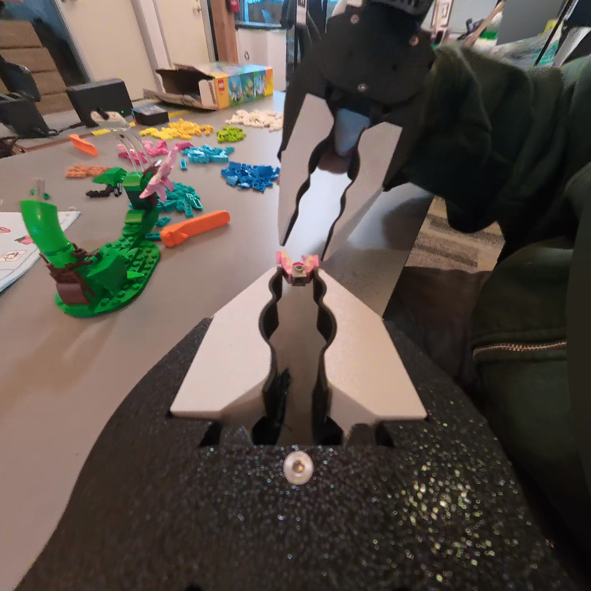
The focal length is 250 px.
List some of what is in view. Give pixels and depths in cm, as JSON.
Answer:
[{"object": "orange brick separator", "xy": [195, 228], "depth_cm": 25.2}, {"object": "small pink flower assembly", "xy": [297, 265], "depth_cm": 14.2}, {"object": "green plant build", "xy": [105, 278], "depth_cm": 16.7}, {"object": "set box", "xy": [223, 84], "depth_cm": 59.3}]

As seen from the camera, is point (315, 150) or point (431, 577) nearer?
point (431, 577)

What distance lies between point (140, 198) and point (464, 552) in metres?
0.298

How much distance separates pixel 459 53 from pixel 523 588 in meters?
0.310

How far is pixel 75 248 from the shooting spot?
0.568ft

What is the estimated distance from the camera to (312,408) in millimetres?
146

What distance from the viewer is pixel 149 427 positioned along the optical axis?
6.0 centimetres

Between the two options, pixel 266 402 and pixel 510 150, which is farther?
pixel 510 150

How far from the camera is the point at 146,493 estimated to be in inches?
1.81

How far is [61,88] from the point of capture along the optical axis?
2841 mm

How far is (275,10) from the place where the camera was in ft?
13.262

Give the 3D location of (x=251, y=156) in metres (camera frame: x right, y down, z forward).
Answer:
(-0.073, -0.231, 0.412)

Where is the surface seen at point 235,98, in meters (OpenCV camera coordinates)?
(-0.155, -0.505, 0.637)

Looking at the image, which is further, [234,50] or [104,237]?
[234,50]

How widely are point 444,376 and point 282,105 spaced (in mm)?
807

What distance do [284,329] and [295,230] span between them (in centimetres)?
13.0

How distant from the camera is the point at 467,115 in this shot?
215 mm

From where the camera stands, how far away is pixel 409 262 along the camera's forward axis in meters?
1.316
